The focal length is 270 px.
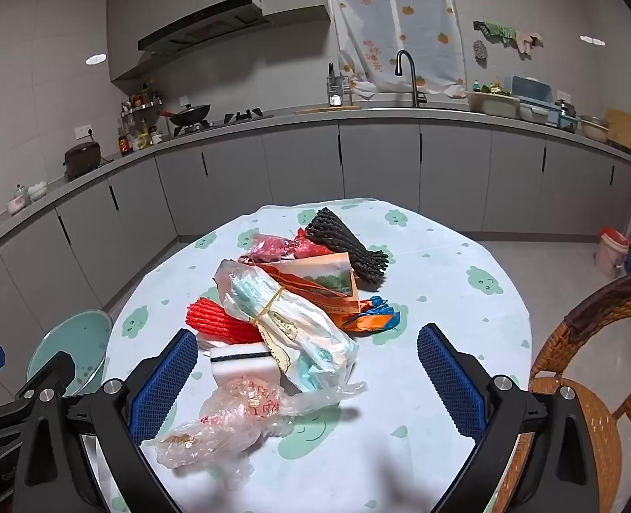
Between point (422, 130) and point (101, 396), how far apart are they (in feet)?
4.895

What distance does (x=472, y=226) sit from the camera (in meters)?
1.441

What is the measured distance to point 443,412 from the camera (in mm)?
187

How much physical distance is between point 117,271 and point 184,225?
640 mm

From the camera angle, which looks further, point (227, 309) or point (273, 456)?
point (227, 309)

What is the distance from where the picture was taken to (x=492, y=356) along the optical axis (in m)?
0.224

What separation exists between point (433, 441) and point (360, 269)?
8.81 inches

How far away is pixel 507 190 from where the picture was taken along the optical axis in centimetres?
127.6

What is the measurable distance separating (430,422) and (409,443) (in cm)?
2.7

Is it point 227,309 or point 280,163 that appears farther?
point 280,163

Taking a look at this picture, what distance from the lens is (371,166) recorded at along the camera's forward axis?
137.9 cm

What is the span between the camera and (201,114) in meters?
1.595

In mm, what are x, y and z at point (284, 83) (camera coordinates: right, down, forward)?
(-213, -1252, 1673)

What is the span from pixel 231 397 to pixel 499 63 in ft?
7.729

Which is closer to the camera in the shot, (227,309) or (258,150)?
(227,309)

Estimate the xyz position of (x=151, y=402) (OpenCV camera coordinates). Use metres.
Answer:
(-0.050, 0.046, 0.064)

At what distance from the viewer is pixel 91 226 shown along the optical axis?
1.085m

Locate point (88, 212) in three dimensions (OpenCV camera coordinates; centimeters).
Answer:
(-120.1, -22.9, 105.7)

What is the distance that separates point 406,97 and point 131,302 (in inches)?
76.87

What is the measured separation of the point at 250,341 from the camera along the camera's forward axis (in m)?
0.263

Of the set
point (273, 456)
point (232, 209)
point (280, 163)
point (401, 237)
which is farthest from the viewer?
point (232, 209)

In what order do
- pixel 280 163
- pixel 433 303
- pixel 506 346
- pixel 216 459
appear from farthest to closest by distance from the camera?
pixel 280 163
pixel 433 303
pixel 506 346
pixel 216 459

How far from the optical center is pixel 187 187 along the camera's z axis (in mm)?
1629
